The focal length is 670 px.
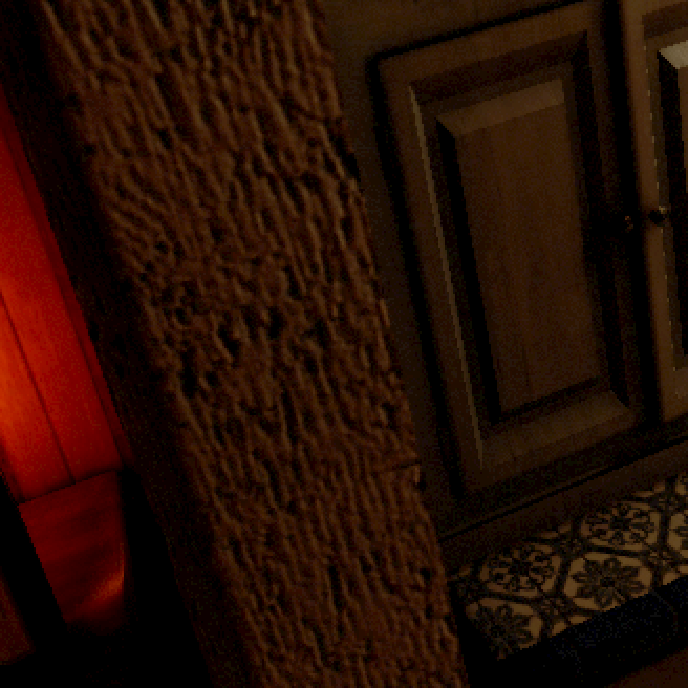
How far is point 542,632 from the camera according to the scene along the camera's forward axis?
92 centimetres

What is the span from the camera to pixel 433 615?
80cm

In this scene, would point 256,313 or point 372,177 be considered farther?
point 372,177

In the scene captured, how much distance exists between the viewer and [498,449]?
0.99 meters

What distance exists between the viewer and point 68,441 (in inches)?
50.8

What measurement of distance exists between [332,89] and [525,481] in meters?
0.67

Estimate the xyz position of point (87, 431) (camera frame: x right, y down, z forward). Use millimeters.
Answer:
(-503, 166, 1295)

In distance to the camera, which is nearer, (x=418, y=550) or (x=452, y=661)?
(x=418, y=550)

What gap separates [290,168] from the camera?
1.80 feet

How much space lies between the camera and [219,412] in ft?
2.01

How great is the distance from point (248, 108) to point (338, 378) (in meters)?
0.26

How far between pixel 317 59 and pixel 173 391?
1.01ft

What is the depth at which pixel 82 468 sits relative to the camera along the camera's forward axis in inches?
52.1

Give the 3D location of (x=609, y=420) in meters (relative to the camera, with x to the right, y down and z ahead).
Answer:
(0.35, 0.09, 1.03)

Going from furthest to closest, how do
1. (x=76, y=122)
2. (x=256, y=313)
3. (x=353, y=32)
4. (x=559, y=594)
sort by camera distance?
(x=559, y=594) > (x=353, y=32) > (x=256, y=313) > (x=76, y=122)

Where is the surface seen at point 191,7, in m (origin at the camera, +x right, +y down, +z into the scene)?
(-0.12, -0.26, 0.47)

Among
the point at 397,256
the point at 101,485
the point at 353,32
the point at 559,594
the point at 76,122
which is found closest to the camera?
the point at 76,122

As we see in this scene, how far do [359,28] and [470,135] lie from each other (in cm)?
18

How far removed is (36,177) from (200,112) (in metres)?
0.22

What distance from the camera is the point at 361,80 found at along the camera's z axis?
2.36ft

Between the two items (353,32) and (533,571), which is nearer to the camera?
(353,32)

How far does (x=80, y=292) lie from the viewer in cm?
67

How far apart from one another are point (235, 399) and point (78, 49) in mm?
328
